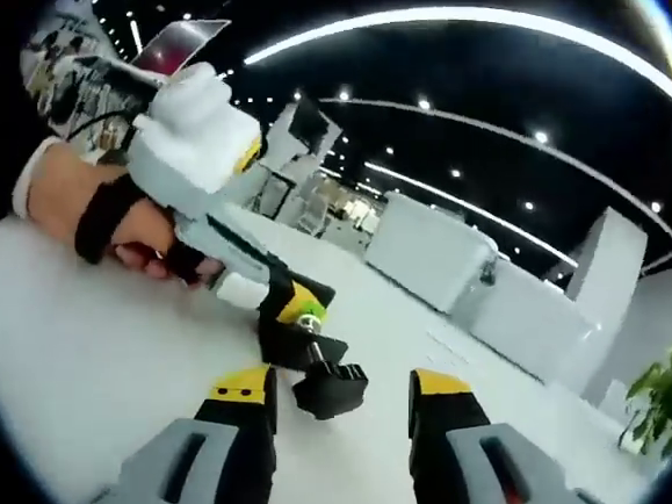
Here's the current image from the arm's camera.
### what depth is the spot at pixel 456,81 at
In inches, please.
About 84.0in.

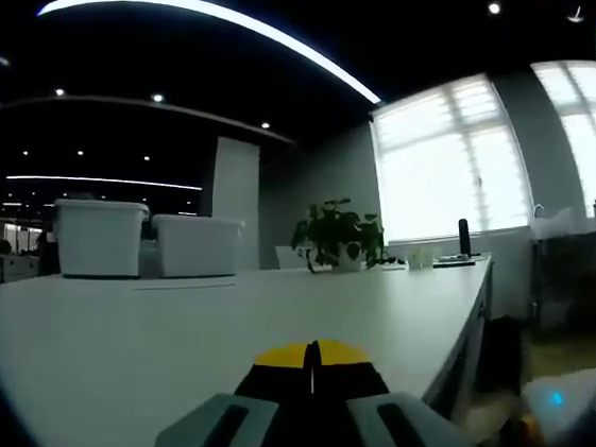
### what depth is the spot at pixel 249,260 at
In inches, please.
About 123.9in.

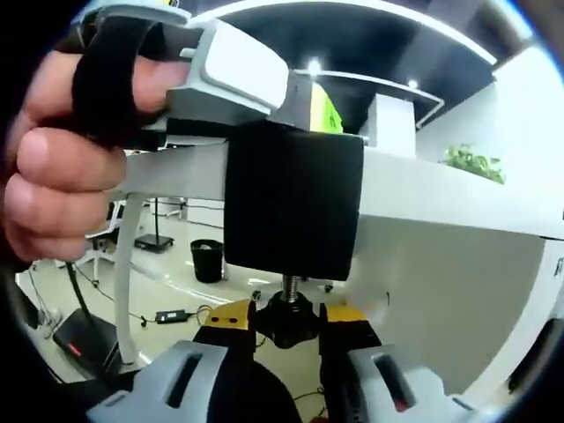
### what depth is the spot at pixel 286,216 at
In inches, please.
About 2.6in.

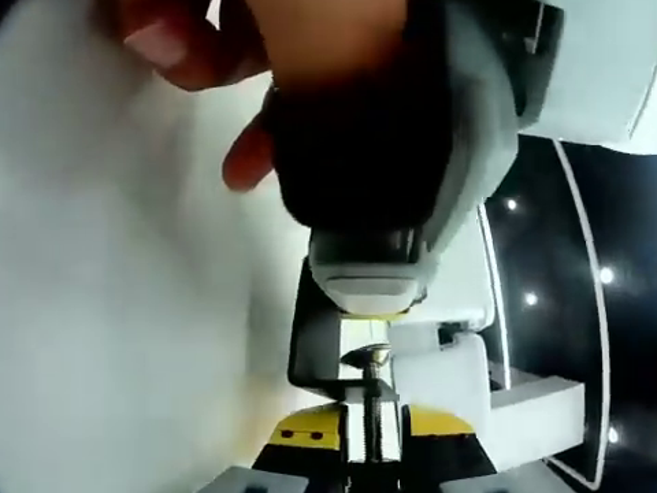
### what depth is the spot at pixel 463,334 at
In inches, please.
About 26.6in.

